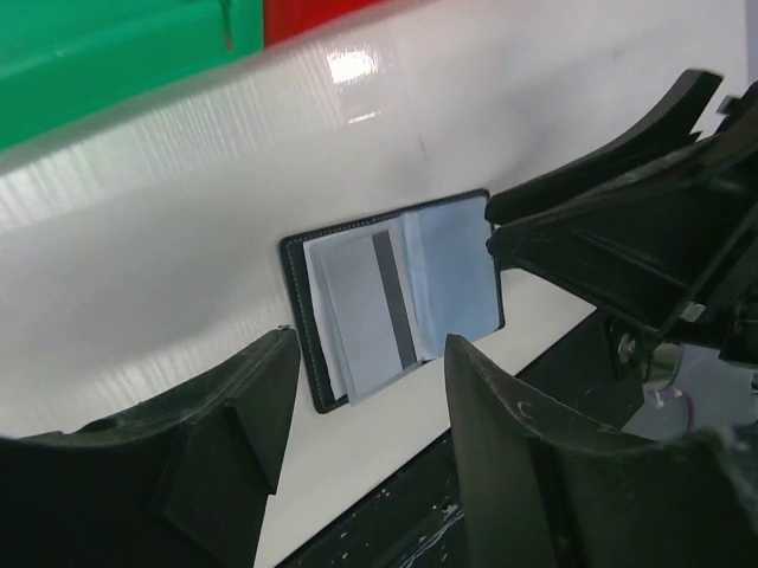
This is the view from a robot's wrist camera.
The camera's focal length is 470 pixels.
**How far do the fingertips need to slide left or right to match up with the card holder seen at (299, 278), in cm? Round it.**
4 cm left

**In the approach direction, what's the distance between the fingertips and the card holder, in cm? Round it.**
8 cm

